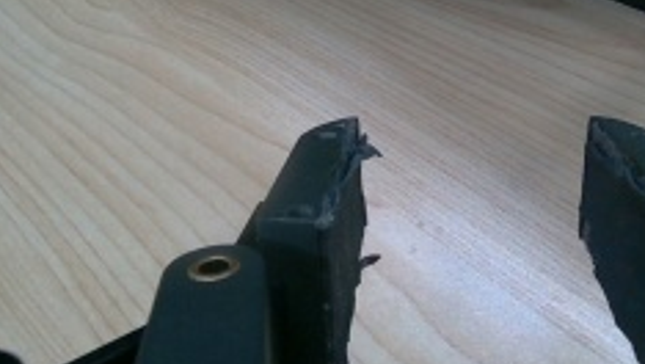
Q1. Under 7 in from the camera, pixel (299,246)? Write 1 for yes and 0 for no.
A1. 1

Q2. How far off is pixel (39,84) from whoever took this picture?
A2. 10.1 in

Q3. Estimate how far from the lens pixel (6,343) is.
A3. 7.9 in

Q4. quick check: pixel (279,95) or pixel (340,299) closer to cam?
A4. pixel (340,299)

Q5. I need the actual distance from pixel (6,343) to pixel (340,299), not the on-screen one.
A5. 6.2 in

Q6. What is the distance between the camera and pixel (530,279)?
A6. 6.1 in

